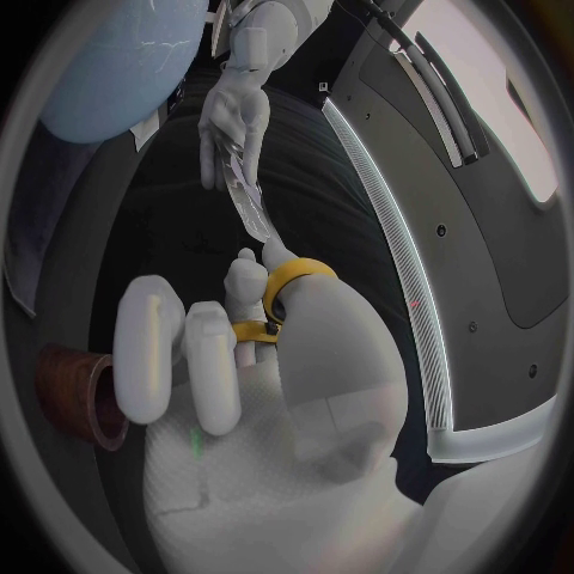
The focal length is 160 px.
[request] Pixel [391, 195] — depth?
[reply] Roughly 1.31 metres
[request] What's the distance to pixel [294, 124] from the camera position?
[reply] Roughly 1.41 metres
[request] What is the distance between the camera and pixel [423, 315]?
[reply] Roughly 1.03 metres
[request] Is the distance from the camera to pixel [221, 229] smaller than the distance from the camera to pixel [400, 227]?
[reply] Yes
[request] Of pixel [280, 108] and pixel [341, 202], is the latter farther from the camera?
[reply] No
